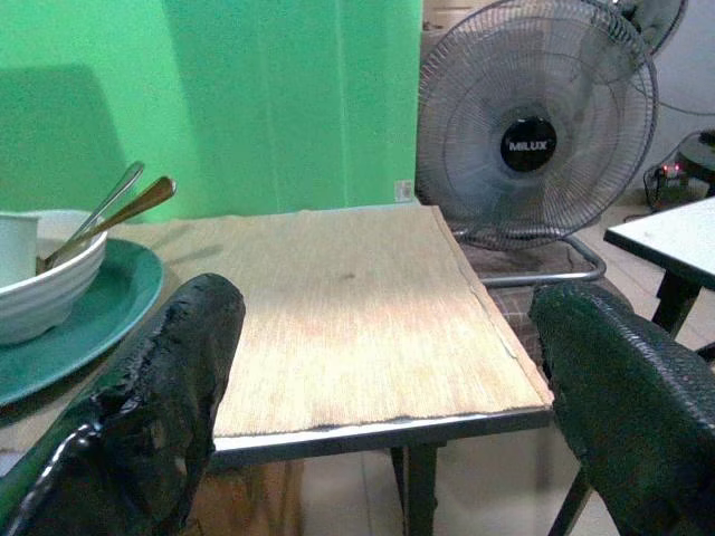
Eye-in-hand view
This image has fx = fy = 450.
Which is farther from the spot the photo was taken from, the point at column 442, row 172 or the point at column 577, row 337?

The point at column 442, row 172.

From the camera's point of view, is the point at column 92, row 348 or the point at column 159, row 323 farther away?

The point at column 92, row 348.

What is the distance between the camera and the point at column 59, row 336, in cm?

31.8 cm.

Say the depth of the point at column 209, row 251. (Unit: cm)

45.3 cm.

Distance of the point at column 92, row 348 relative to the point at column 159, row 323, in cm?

27.5 cm.

